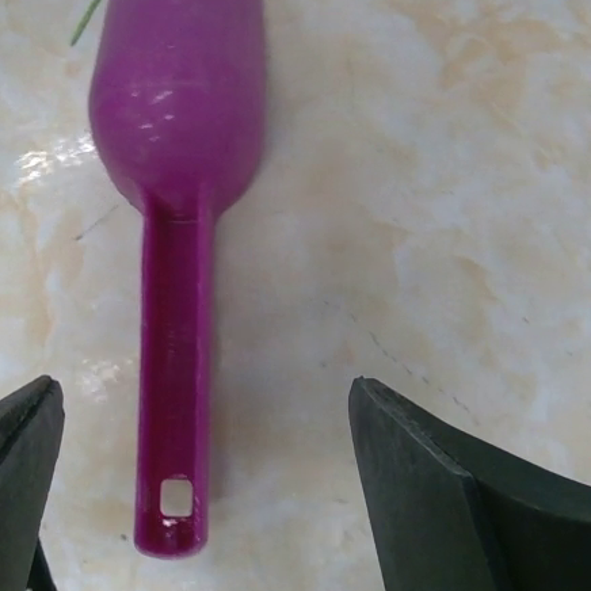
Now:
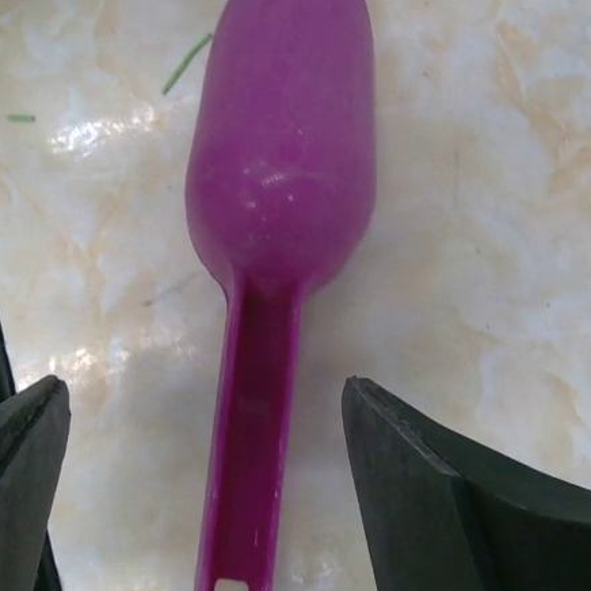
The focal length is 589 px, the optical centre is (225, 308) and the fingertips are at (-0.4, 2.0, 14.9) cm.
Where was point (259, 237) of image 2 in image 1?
[153, 151]
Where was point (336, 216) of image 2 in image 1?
[217, 119]
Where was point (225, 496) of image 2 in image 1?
[153, 396]
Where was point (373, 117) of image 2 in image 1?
[263, 36]
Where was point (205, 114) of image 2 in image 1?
[98, 51]
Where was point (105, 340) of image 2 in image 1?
[42, 277]
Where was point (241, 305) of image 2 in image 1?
[153, 221]
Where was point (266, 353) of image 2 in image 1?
[178, 261]
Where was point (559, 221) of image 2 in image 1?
[453, 112]
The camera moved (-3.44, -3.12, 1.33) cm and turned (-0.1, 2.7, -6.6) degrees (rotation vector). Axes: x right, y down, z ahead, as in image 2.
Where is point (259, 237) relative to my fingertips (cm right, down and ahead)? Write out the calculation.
Match in image 1: (153, 151)
Lens distortion: small
Without the rotation = (153, 151) rotated by (0.1, -2.7, 6.6) degrees = (143, 140)
Shift in x = 143 - 259 = -116 px
Pixels from centre = 143 - 225 = -82 px
Depth = (focal length * move right - pixels from centre * move ahead) / shift = (589 * (-3.44) - (-82) * 1.33) / (-116) = (-2026.16 - (-109.06)) / (-116) = -1917.1 / (-116) = 16.5 cm
Right of the camera = (x - centre x) * depth / focal length = (259 - 225) * 16.5 / 589 = 1.0 cm
Down from the camera = (y - centre y) * depth / focal length = (237 - 308) * 16.5 / 589 = -2.0 cm
From the fingertips = (right, down, depth) - fingertips = (1.0, -2.0, 16.5) - (-0.4, 2.0, 14.9) = (1.4, -4.0, 1.6) cm
Between the fingers? no
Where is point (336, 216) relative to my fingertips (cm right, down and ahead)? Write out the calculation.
Match in image 1: (217, 119)
Lens distortion: small
Without the rotation = (217, 119) rotated by (0.1, -2.7, 6.6) degrees = (211, 116)
Shift in x = 211 - 336 = -125 px
Pixels from centre = 211 - 225 = -14 px
Depth = (focal length * move right - pixels from centre * move ahead) / shift = (589 * (-3.44) - (-14) * 1.33) / (-125) = (-2026.16 - (-18.62)) / (-125) = -2007.54 / (-125) = 16.1 cm
Right of the camera = (x - centre x) * depth / focal length = (336 - 225) * 16.1 / 589 = 3.0 cm
Down from the camera = (y - centre y) * depth / focal length = (216 - 308) * 16.1 / 589 = -2.5 cm
From the fingertips = (right, down, depth) - fingertips = (3.0, -2.5, 16.1) - (-0.4, 2.0, 14.9) = (3.4, -4.5, 1.2) cm
Between the fingers? no
